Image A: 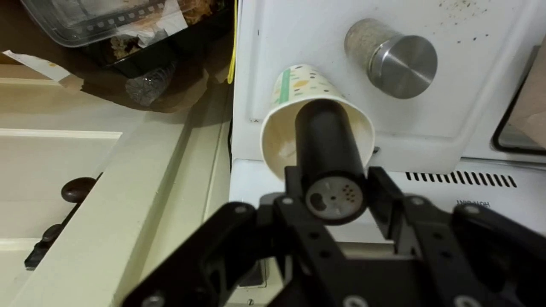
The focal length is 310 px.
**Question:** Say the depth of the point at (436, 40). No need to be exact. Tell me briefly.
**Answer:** 31 cm or so.

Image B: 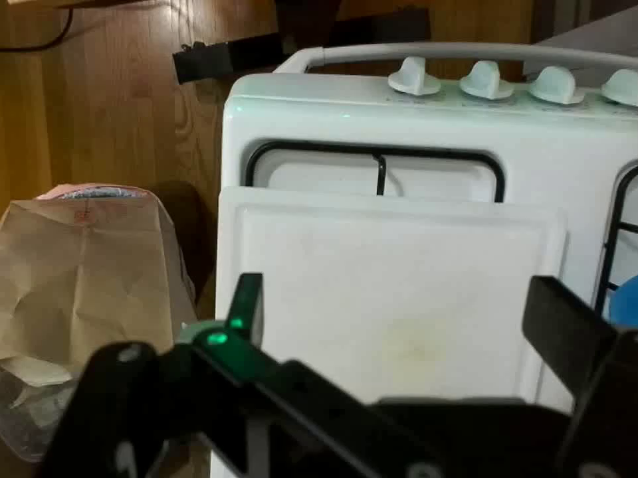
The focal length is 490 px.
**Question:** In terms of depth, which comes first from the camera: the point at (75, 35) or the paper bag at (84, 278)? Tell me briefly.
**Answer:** The nearer one is the paper bag at (84, 278).

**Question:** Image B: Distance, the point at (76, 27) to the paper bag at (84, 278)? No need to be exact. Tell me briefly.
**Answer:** ~87 cm

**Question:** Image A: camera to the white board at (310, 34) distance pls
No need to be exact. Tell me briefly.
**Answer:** Roughly 30 cm.

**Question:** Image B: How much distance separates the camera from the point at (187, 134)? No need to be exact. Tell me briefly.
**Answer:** It's 133 cm away.

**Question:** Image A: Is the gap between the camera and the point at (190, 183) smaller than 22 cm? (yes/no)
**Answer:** No.

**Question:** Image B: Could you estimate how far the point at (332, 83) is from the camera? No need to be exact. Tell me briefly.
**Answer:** That's 40 cm.

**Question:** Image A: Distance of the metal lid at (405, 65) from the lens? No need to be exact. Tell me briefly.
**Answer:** It's roughly 22 cm from the lens.

